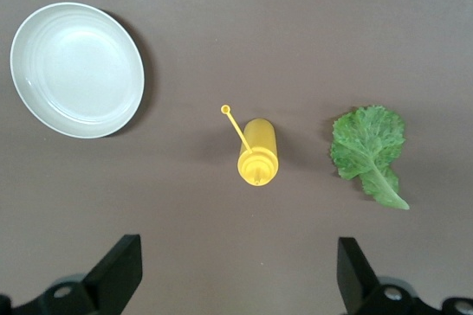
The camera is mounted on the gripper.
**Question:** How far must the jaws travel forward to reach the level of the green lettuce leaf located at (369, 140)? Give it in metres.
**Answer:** Looks like 0.341 m.

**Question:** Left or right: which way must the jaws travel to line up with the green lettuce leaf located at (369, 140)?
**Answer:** right

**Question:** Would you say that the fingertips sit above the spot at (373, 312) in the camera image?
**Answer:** Yep.

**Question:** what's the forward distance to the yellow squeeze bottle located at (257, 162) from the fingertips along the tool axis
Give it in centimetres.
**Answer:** About 21.7 cm along the axis.

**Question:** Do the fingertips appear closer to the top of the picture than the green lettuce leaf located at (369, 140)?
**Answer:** Nope.

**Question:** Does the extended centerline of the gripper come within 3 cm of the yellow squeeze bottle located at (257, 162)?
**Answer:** yep

